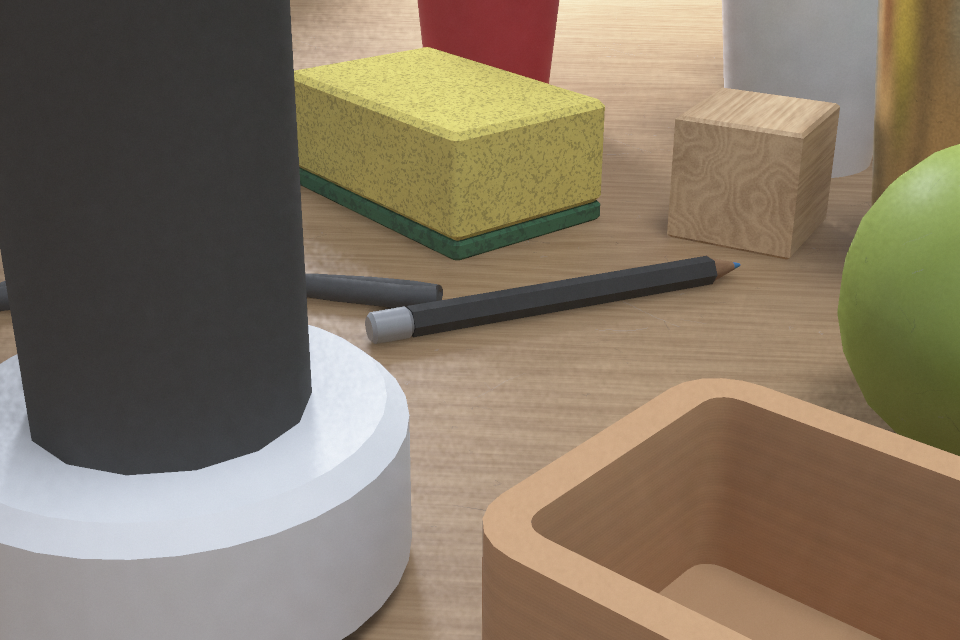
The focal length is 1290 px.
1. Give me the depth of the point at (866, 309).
approximately 10.3 inches
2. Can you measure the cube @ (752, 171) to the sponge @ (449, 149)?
approximately 3.6 inches
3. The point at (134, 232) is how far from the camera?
approximately 7.6 inches
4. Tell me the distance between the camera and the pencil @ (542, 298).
approximately 13.7 inches
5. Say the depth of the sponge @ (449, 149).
approximately 14.6 inches
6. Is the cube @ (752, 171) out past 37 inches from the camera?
no
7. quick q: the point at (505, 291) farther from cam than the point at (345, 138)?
no
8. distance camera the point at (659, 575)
approximately 9.2 inches
